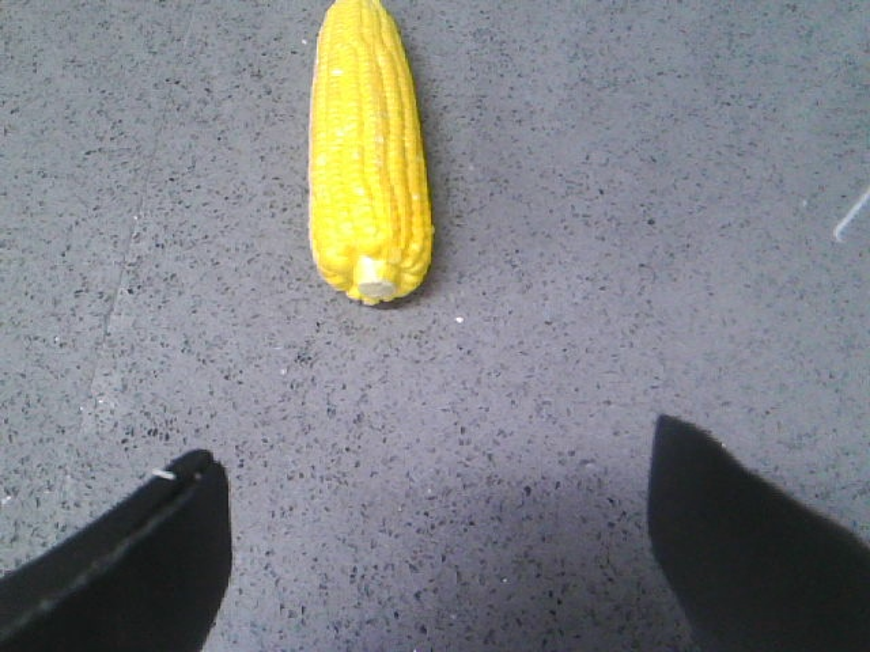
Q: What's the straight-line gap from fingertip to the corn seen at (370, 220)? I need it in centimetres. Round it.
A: approx. 15 cm
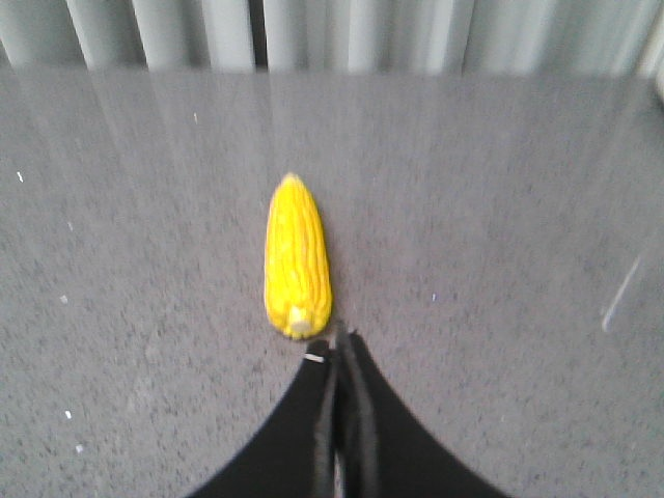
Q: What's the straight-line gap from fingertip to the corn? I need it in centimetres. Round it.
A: approx. 25 cm
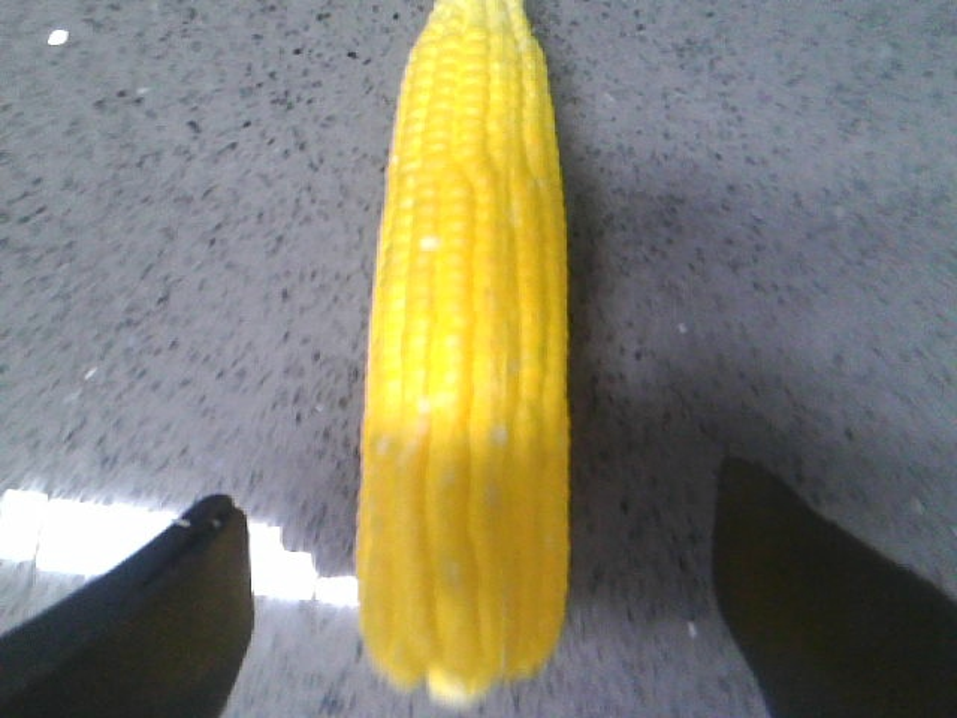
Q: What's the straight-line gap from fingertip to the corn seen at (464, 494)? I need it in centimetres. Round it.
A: approx. 4 cm
